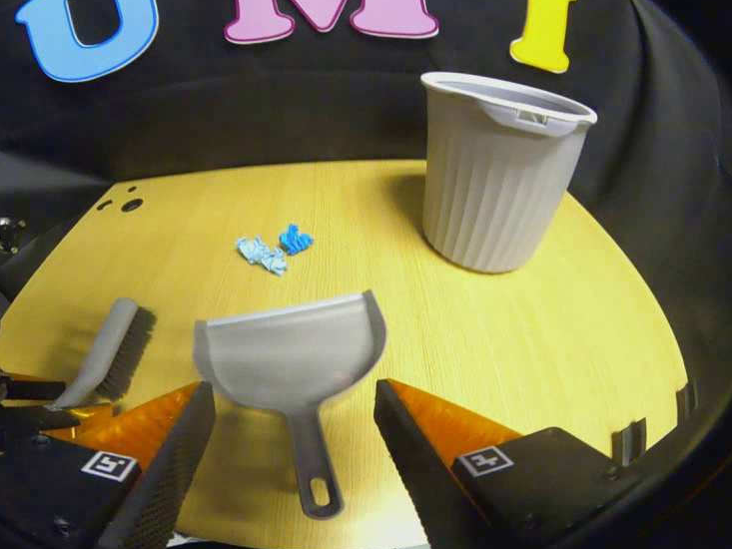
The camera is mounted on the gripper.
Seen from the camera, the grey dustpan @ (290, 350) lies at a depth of 32.6 centimetres.
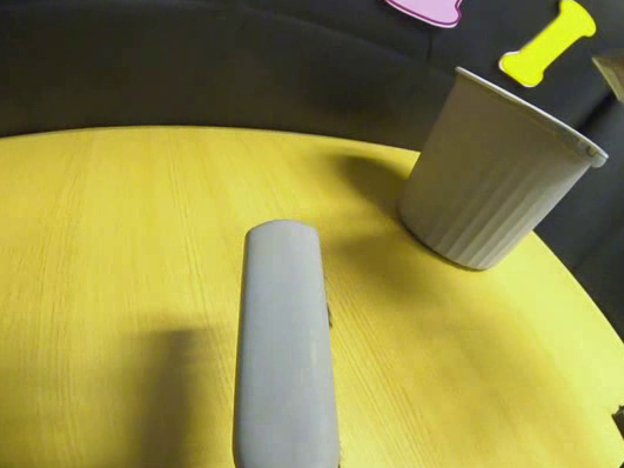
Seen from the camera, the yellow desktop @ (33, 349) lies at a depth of 21.2 centimetres.
